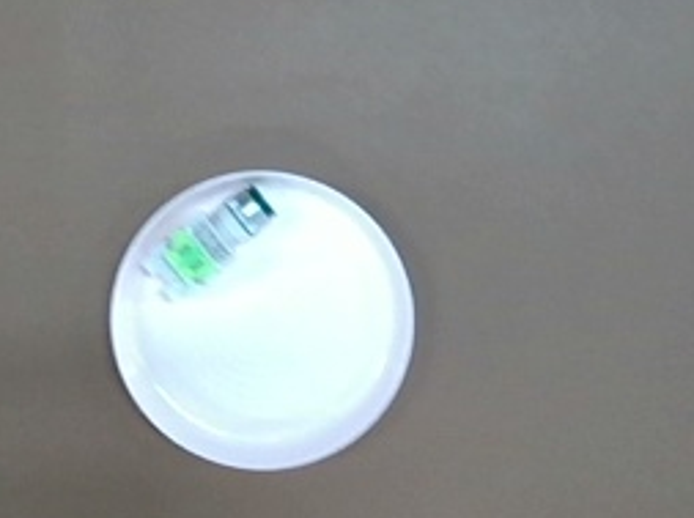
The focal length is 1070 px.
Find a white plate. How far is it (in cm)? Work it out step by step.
Location: (267, 368)
Edge pixels: (155, 214), (369, 427)
Size in the image = √((369 − 155)² + (427 − 214)²) = 302 px
True size ≈ 18.6 cm
Depth = focal length × true size ÷ size in the image = 1070 × 18.6 ÷ 302 = 65.9 cm
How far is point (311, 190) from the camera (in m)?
0.645
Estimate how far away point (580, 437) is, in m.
0.674
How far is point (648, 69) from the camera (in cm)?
64.0
